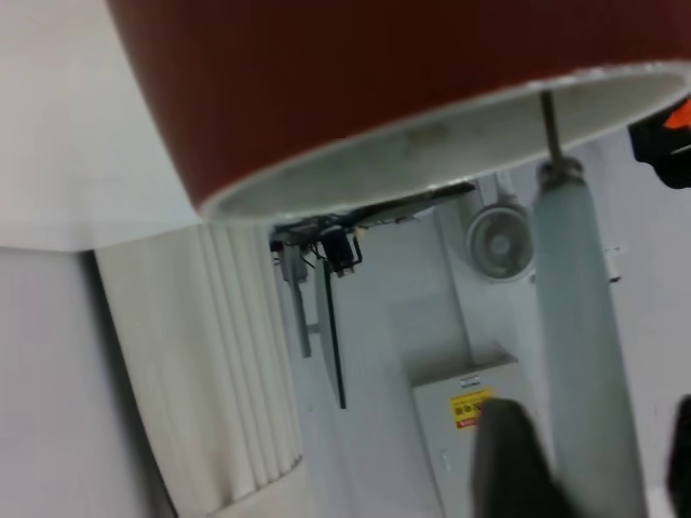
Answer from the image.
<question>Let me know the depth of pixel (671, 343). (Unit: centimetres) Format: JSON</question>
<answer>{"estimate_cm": 348.6}</answer>
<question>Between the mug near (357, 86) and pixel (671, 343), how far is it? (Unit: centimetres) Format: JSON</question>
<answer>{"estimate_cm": 385.4}</answer>
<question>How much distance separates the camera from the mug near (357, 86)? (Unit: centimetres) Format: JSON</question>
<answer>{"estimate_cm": 7.3}</answer>
